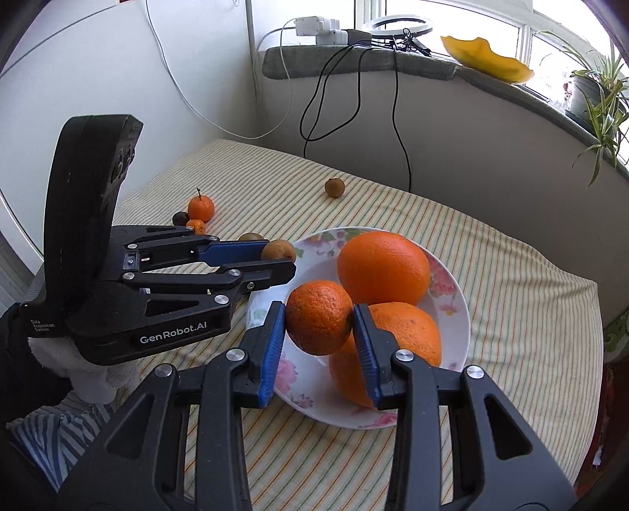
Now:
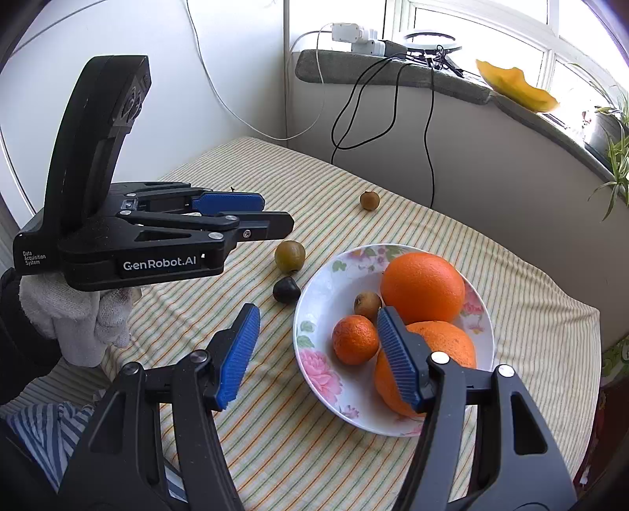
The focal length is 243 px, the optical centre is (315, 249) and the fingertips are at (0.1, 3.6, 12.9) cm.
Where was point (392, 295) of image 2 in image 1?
[346, 278]
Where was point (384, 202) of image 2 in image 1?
[351, 187]
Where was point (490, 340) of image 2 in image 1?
[465, 321]
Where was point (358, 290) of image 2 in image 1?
[317, 277]
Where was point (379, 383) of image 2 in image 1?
[336, 373]
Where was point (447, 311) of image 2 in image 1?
[407, 291]
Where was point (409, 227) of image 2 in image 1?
[376, 210]
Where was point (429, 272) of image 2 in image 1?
[382, 251]
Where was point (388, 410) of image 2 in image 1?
[345, 401]
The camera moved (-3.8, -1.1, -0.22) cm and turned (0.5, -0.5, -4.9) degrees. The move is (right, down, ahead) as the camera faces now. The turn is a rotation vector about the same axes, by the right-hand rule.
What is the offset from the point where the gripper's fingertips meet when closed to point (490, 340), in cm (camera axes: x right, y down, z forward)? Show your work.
Same point in image 1: (465, 321)
Lens distortion: too large to triangulate
Depth ~ 16.0 cm
Right of the camera ~ 15.2 cm
Down from the camera ~ 8.0 cm
From the fingertips = (right, down, depth) - fingertips = (15.2, 8.0, 16.0) - (0.1, 3.6, 12.9) = (15.1, 4.4, 3.1) cm
Would the fingertips close on that exact spot? no
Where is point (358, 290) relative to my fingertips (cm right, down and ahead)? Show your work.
Same point in image 1: (317, 277)
Lens distortion: small
With the camera's turn undone = (317, 277) rotated by (-0.5, 0.5, 4.9) degrees = (317, 279)
Shift in x = 317 - 358 = -41 px
Pixels from centre = 317 - 315 = 2 px
Depth = (focal length * move right - pixels from centre * move ahead) / shift = (243 * (-3.8) - 2 * (-0.22)) / (-41) = (-923.4 - (-0.44)) / (-41) = -922.96 / (-41) = 22.5 cm
Right of the camera ~ 4.1 cm
Down from the camera ~ 3.9 cm
From the fingertips = (right, down, depth) - fingertips = (4.1, 3.9, 22.5) - (0.1, 3.6, 12.9) = (4.0, 0.3, 9.6) cm
Would the fingertips close on that exact spot? no
